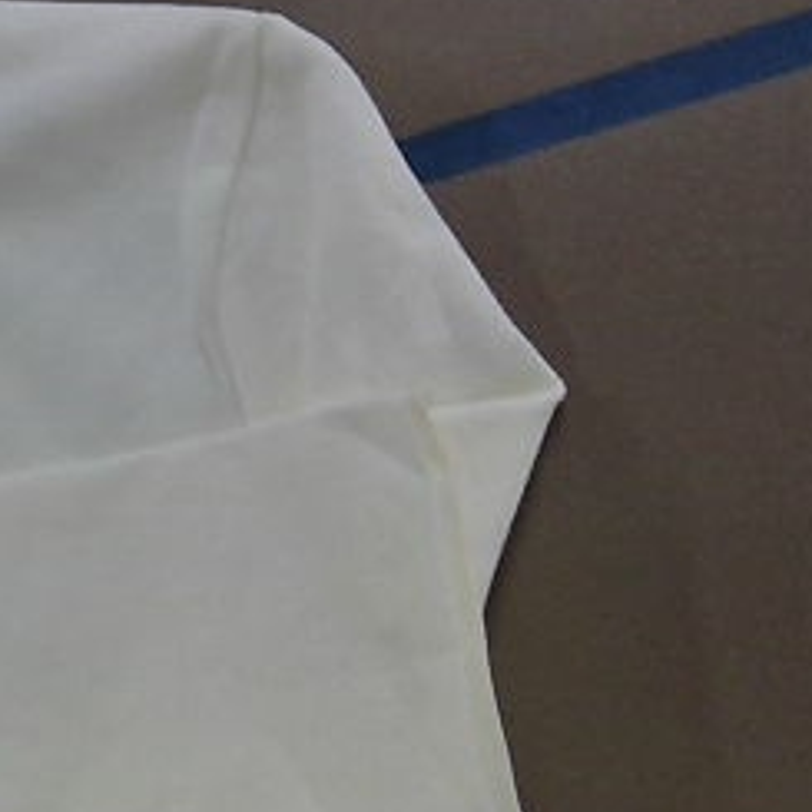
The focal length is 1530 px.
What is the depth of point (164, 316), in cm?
30.0
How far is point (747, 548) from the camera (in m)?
0.272
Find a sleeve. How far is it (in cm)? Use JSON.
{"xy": [349, 293], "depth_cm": 28.8}
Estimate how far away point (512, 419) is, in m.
0.283
